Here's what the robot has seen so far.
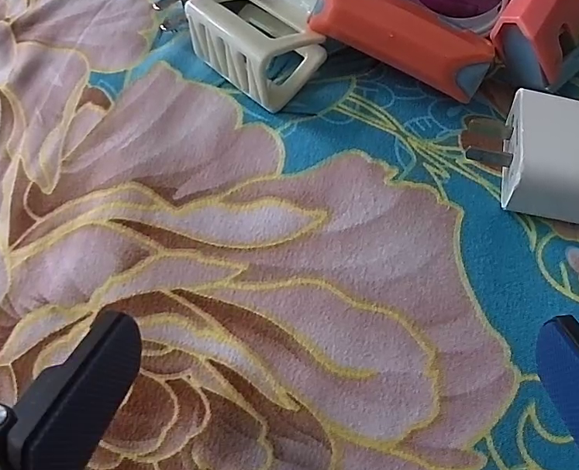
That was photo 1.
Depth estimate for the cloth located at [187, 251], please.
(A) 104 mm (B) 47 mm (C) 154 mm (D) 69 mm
C
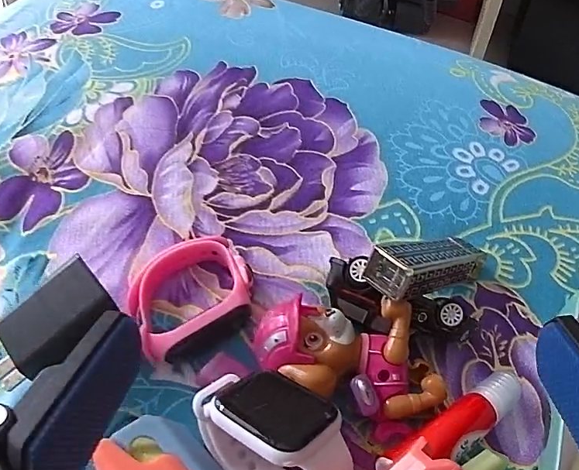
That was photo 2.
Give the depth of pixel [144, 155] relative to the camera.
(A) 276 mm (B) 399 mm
A
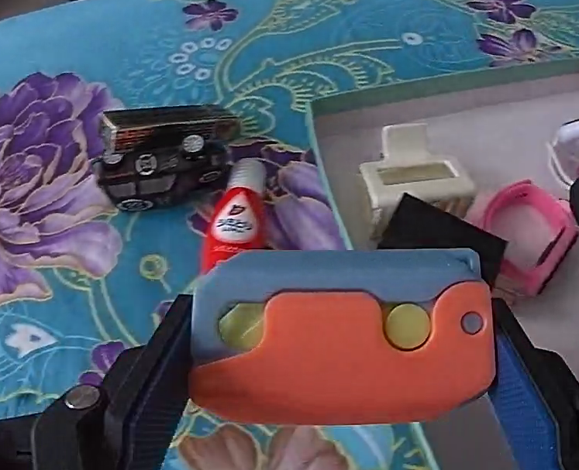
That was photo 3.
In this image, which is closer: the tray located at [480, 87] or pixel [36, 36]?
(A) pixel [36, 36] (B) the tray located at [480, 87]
B
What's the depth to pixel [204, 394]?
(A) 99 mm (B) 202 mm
A
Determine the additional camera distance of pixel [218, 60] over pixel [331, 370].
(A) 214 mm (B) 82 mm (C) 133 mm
A
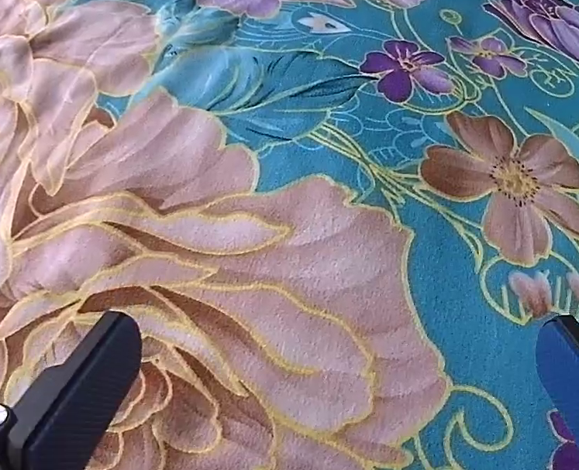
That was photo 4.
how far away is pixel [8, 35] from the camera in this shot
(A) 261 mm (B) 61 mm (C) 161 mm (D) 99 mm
A
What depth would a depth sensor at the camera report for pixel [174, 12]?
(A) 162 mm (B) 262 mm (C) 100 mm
B
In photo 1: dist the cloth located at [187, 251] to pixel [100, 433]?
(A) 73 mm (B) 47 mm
A
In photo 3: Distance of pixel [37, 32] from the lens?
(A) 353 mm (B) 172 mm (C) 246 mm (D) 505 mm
A
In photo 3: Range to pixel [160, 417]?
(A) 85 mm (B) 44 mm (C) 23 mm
A
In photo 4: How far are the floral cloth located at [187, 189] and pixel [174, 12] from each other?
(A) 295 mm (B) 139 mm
B
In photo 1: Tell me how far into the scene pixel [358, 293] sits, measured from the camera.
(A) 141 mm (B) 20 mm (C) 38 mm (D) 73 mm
A
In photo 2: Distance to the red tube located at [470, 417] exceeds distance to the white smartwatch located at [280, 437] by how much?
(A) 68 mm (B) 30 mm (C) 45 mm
B
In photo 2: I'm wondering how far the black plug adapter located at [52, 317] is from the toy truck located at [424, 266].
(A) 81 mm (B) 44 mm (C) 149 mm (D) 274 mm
C
